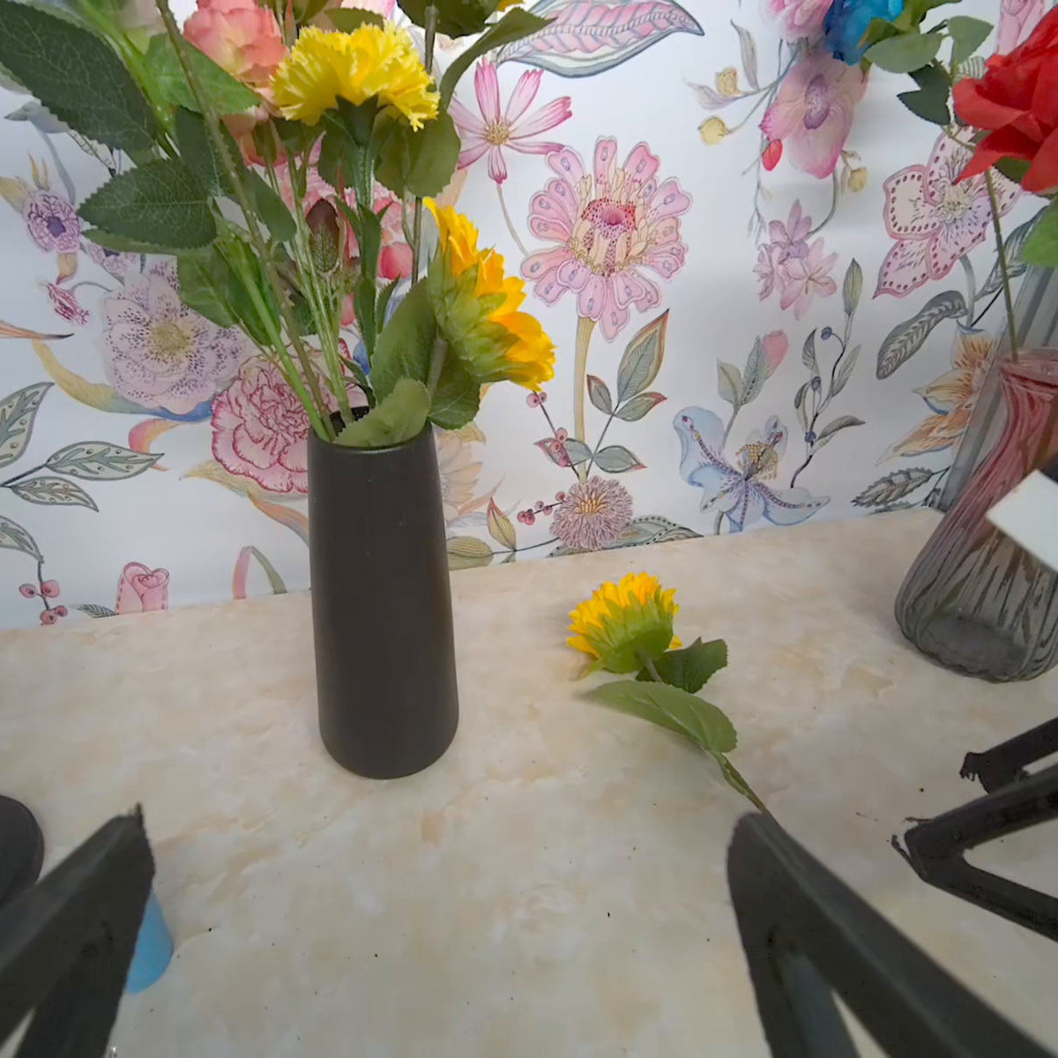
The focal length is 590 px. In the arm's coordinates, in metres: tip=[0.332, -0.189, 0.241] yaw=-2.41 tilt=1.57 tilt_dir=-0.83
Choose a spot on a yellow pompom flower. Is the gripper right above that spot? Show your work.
Yellow pompom flower: at (363, 63)
Spot straight below the gripper: below the picture
Offset right in the picture: about -0.034 m
Offset up in the picture: about 0.245 m
Picture right, in the arm's axes = (cos(yaw), sin(yaw)) = (cos(-2.41), sin(-2.41)) = (-0.744, -0.668)
Picture up, in the arm's axes = (-sin(yaw), cos(yaw)) = (0.668, -0.744)
Move = offset right * picture right + offset up * picture up = -0.034 * (-0.744, -0.668) + 0.245 * (0.668, -0.744) = (0.189, -0.160) m
Target = tip + move = (0.332, -0.189) + (0.189, -0.160) = (0.521, -0.349) m
Length of the move = sqrt(0.189^2 + (-0.160)^2) = 0.248 m
Lined up (within 0.02 m)? 0.248 >= 0.02, so no
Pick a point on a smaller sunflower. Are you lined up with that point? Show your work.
Smaller sunflower: at (622, 622)
Spot straight below the gripper: below the picture
Offset right in the picture: about 0.132 m
Offset up in the picture: about 0.297 m
Picture right, in the arm's axes = (cos(yaw), sin(yaw)) = (cos(-2.41), sin(-2.41)) = (-0.744, -0.668)
Picture up, in the arm's axes = (-sin(yaw), cos(yaw)) = (0.668, -0.744)
Move = offset right * picture right + offset up * picture up = 0.132 * (-0.744, -0.668) + 0.297 * (0.668, -0.744) = (0.100, -0.309) m
Target = tip + move = (0.332, -0.189) + (0.100, -0.309) = (0.432, -0.498) m
Length of the move = sqrt(0.100^2 + (-0.309)^2) = 0.325 m
Lined up (within 0.02 m)? 0.325 >= 0.02, so no
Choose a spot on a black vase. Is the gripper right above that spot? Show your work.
Black vase: at (375, 494)
Spot straight below the gripper: below the picture
Offset right in the picture: about -0.035 m
Offset up in the picture: about 0.216 m
Picture right, in the arm's axes = (cos(yaw), sin(yaw)) = (cos(-2.41), sin(-2.41)) = (-0.744, -0.668)
Picture up, in the arm's axes = (-sin(yaw), cos(yaw)) = (0.668, -0.744)
Move = offset right * picture right + offset up * picture up = -0.035 * (-0.744, -0.668) + 0.216 * (0.668, -0.744) = (0.170, -0.137) m
Target = tip + move = (0.332, -0.189) + (0.170, -0.137) = (0.502, -0.326) m
Length of the move = sqrt(0.170^2 + (-0.137)^2) = 0.218 m
Lined up (within 0.02 m)? 0.218 >= 0.02, so no
